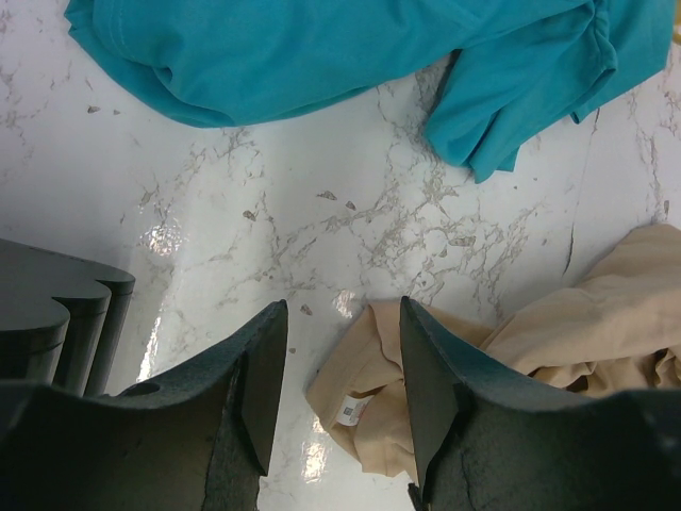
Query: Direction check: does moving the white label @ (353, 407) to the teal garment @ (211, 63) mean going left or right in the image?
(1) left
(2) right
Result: (1)
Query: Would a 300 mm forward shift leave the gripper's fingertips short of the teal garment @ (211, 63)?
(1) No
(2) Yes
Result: (1)
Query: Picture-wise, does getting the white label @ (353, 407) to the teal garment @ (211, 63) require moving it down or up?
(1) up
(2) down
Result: (1)
